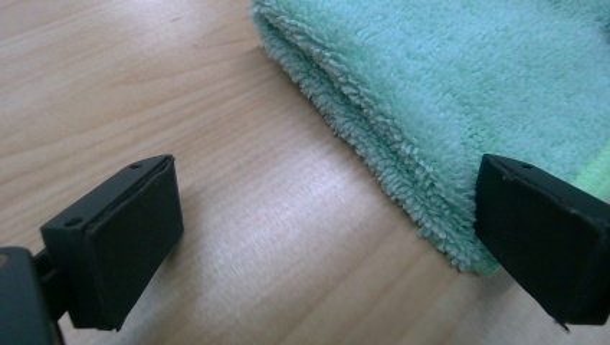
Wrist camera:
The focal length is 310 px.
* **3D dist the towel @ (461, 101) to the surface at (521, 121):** 0.021 meters.
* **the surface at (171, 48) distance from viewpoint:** 0.125 meters.
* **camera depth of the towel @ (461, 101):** 0.094 meters.
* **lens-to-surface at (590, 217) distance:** 0.057 meters.
